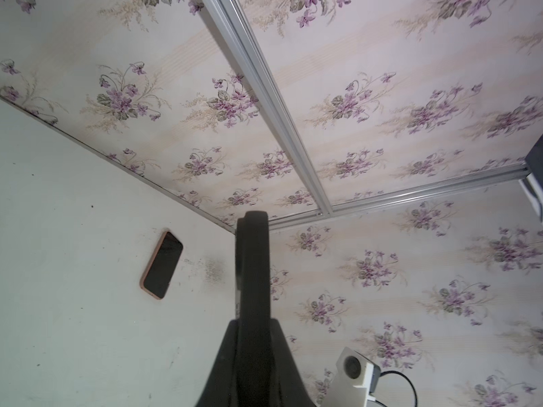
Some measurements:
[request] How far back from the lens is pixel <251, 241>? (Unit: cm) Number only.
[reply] 8.4
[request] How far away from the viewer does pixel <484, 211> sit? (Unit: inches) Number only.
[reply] 29.5
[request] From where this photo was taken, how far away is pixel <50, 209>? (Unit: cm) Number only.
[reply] 35.9
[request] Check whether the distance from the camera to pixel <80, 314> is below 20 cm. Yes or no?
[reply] no
